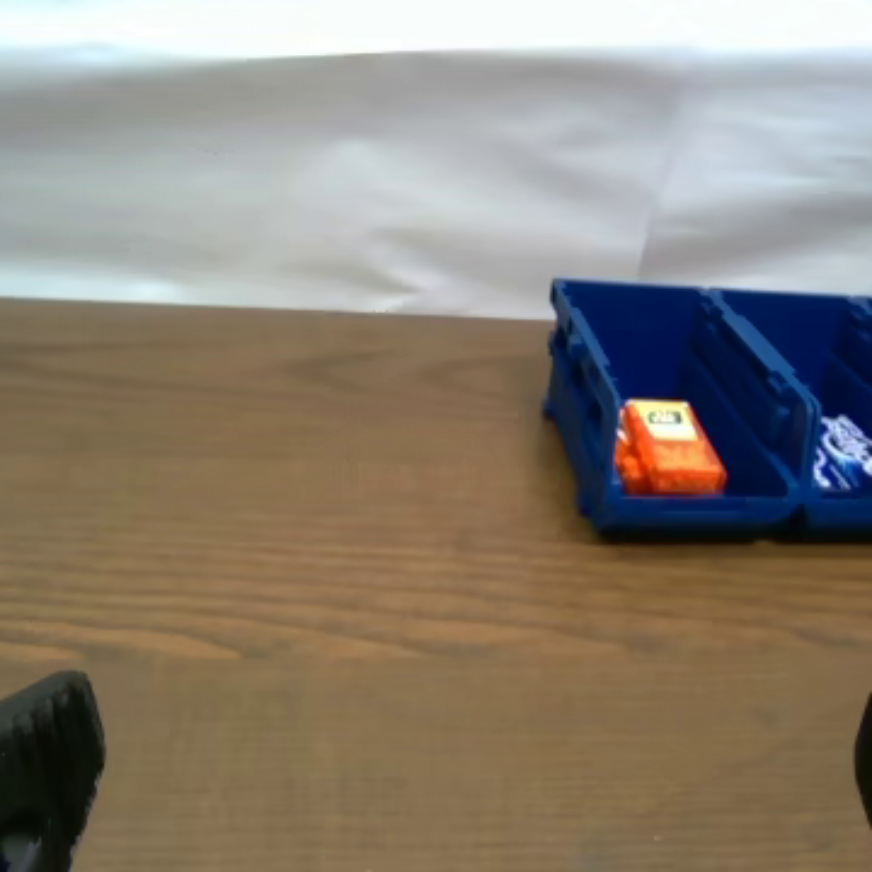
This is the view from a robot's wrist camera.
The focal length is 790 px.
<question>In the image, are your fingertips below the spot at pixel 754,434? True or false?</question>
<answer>true</answer>
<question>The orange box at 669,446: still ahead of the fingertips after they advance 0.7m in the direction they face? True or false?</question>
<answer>false</answer>
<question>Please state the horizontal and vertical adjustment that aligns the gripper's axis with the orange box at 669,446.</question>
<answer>right: 8cm / down: 10cm</answer>
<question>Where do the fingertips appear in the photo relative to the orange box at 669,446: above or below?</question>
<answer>below</answer>
